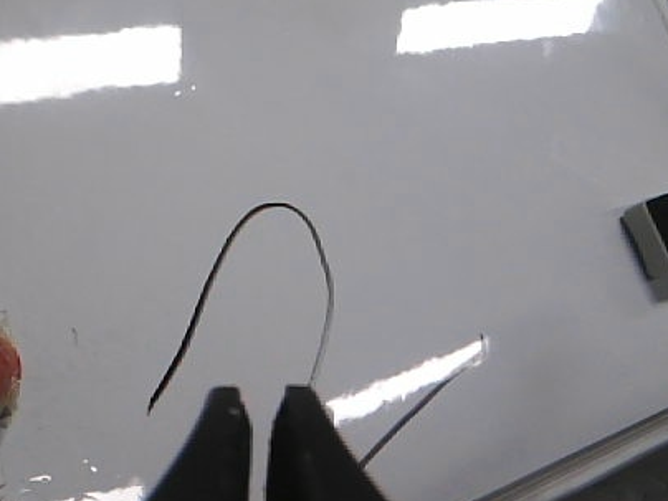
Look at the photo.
Order pixel (124,12) and pixel (98,349) by distance to the camera: which is closest?
[A] pixel (124,12) [B] pixel (98,349)
Answer:
[B]
Figure out whether pixel (290,169) or pixel (424,33) is nearer the camera.
[A] pixel (290,169) [B] pixel (424,33)
Answer:
[A]
Find the depth of pixel (210,245).
[A] 14.8 centimeters [B] 62.7 centimeters [C] 23.9 centimeters [D] 38.7 centimeters
Answer:
[D]
What distance is there between pixel (124,12) and pixel (290,169)?
[A] 8.1 centimeters [B] 11.6 centimeters
Answer:
[B]
If you stretched a string from pixel (98,349) straight to pixel (199,136), how long would it be?
[A] 12.0 centimeters [B] 7.3 centimeters
Answer:
[A]
What depth would a depth sensor at the camera report for pixel (199,136)?
[A] 40.1 centimeters [B] 116.3 centimeters [C] 81.5 centimeters [D] 57.2 centimeters
Answer:
[A]
In this picture, how far from the camera is pixel (154,90)?
[A] 39.3 centimeters [B] 58.9 centimeters
Answer:
[A]
How far are pixel (154,90) and pixel (210,245) from each other?
[A] 8.2 centimeters [B] 17.0 centimeters [C] 4.0 centimeters
Answer:
[A]
